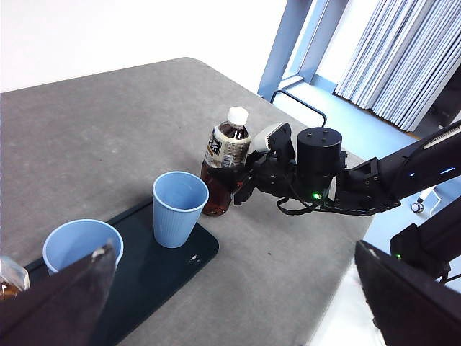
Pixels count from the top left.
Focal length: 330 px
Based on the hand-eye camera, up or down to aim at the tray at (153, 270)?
down
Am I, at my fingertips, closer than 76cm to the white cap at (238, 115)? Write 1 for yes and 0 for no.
1
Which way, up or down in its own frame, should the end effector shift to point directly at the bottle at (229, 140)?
down
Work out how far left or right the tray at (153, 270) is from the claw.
left: 12.9cm
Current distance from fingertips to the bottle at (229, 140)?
40.2cm
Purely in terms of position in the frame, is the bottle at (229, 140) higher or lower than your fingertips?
higher
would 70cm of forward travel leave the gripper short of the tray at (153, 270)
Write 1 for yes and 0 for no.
0
